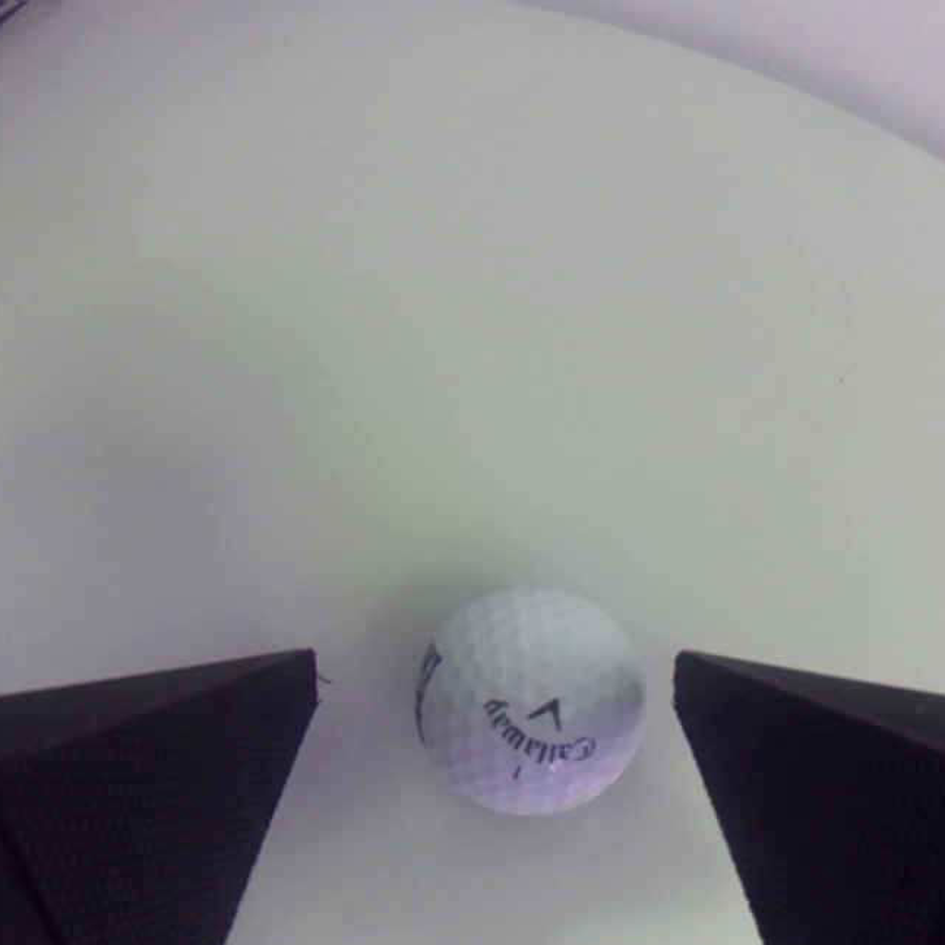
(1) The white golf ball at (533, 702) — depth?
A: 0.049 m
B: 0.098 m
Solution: B
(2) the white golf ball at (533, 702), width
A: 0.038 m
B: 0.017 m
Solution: A
